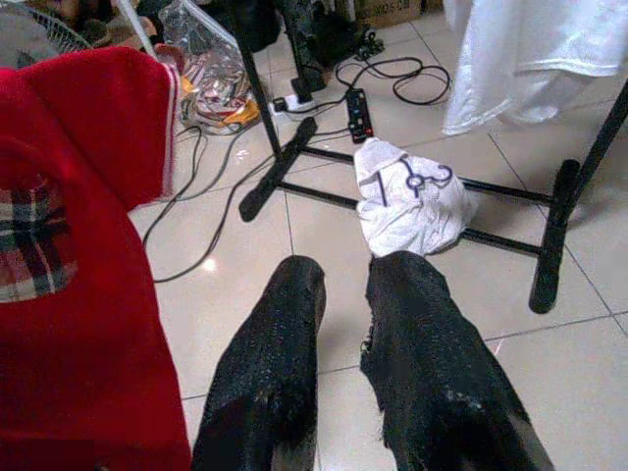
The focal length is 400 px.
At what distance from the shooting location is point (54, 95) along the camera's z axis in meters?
0.248

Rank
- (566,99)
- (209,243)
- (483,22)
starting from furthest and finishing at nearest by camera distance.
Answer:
(209,243) > (566,99) > (483,22)

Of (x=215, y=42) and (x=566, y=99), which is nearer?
(x=566, y=99)

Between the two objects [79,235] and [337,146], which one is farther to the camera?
[337,146]

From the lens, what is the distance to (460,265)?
2.710ft

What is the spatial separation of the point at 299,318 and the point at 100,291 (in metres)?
0.282

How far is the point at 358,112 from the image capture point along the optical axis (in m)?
1.143

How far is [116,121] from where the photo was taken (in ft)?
0.918

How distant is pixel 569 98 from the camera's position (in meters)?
0.608

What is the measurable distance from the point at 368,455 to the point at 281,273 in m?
0.674

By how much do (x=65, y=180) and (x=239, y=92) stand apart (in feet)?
3.227

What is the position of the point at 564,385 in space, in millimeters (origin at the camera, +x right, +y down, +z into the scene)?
(431, 268, 666)

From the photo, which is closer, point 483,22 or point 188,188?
point 483,22

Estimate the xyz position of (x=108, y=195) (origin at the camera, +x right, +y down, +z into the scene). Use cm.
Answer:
(-15.3, -2.5, 29.2)

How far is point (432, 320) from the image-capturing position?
68 millimetres

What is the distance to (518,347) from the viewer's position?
2.342ft

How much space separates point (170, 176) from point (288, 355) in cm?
29.4

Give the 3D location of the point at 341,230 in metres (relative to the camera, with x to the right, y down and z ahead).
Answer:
(0.067, 0.002, 0.932)

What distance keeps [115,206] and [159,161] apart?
0.160ft

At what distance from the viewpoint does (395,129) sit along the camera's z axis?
1113mm

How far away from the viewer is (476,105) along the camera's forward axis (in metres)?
0.548

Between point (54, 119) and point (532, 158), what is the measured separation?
3.309 feet

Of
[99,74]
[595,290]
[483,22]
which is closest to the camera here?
[99,74]
